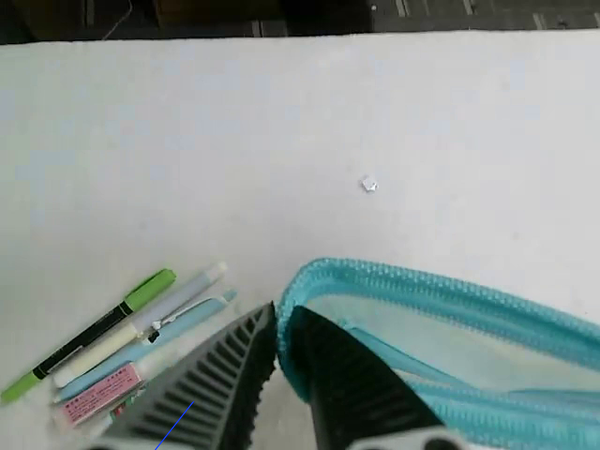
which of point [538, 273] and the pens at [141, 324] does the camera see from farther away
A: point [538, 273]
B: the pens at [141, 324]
A
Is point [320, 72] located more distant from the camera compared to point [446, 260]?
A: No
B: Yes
B
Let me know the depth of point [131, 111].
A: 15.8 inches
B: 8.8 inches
A
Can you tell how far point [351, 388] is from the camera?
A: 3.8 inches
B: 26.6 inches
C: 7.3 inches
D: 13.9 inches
A
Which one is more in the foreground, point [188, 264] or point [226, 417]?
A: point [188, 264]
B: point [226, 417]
B
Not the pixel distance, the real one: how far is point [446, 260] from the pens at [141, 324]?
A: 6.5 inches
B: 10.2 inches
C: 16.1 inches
B
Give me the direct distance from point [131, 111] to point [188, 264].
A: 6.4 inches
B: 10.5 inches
A
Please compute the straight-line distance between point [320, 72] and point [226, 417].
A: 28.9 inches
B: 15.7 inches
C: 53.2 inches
B
